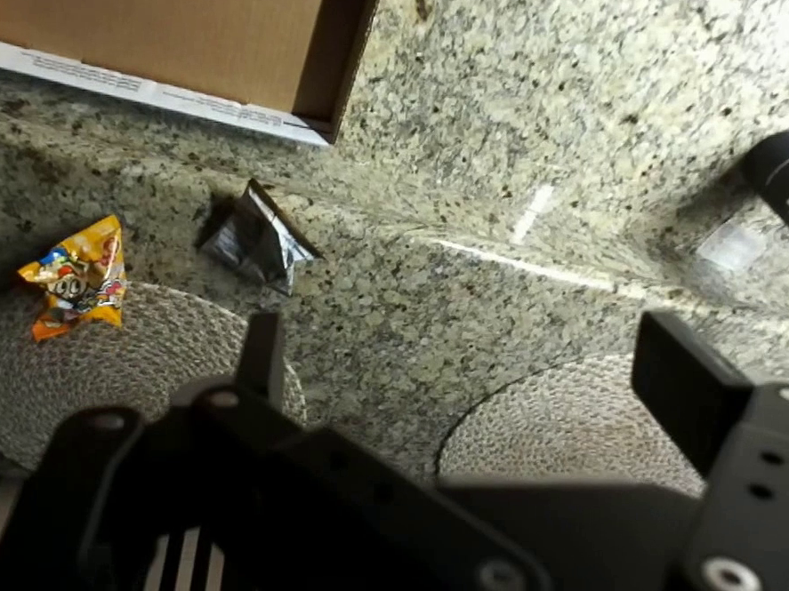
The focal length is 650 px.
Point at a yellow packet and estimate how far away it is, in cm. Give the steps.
Pixel: (82, 276)
Edge pixels: (38, 284), (124, 269)
Size in the image = sqrt((124 - 38)**2 + (284 - 269)**2) = 87 px
Physical size ~ 7.1 cm
Distance = focal length * physical size / size in the image = 650 * 7.1 / 87 = 53.0 cm
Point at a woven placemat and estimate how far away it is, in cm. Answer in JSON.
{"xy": [22, 380], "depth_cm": 68.8}
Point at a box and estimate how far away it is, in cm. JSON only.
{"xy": [208, 34], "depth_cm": 57.5}
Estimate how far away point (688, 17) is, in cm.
57.9
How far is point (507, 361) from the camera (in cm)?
68.9
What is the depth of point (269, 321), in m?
0.151
